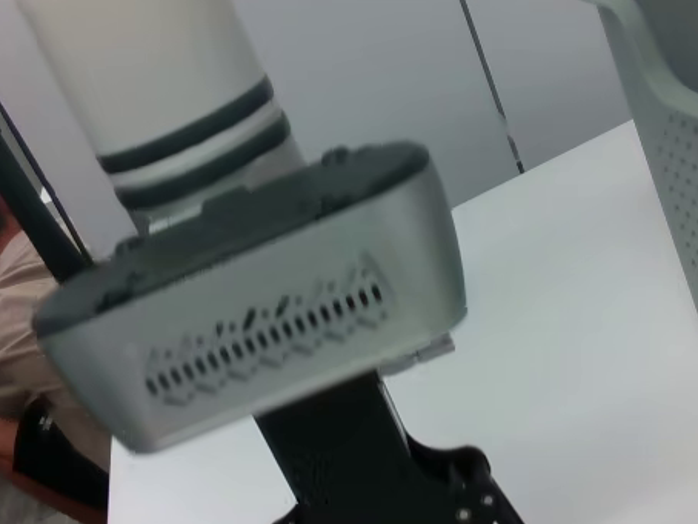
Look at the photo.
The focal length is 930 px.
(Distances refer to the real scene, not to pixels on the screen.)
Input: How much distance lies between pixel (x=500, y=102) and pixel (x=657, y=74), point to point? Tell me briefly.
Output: approx 466 millimetres
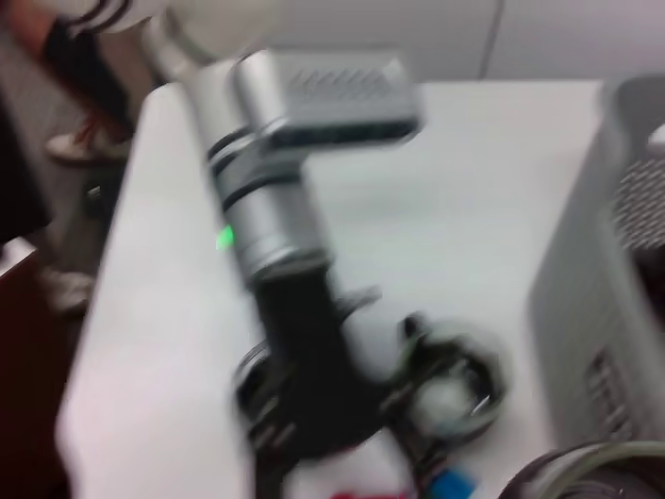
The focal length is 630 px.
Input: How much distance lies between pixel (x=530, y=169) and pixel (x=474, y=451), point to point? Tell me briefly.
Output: approx 296 millimetres
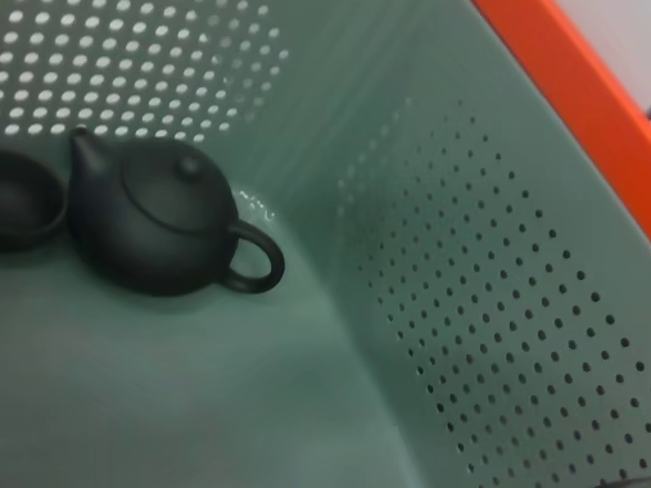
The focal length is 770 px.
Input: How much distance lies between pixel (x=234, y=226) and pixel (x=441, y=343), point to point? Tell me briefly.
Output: approx 118 millimetres
